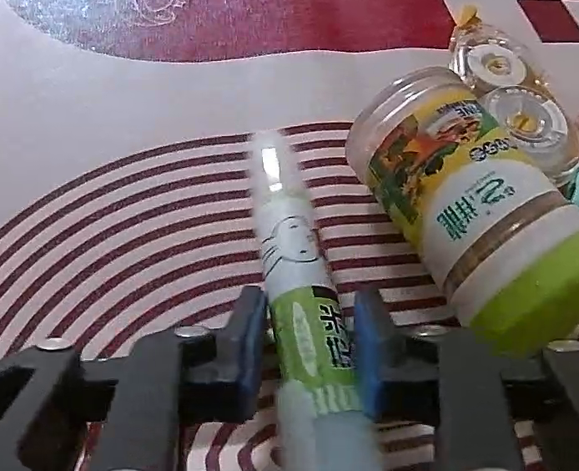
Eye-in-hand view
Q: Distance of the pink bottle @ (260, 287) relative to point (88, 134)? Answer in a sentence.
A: I can't see the pink bottle here.
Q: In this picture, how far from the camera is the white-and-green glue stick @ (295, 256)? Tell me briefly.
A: 0.158 m, roughly.
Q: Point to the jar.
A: (470, 202)
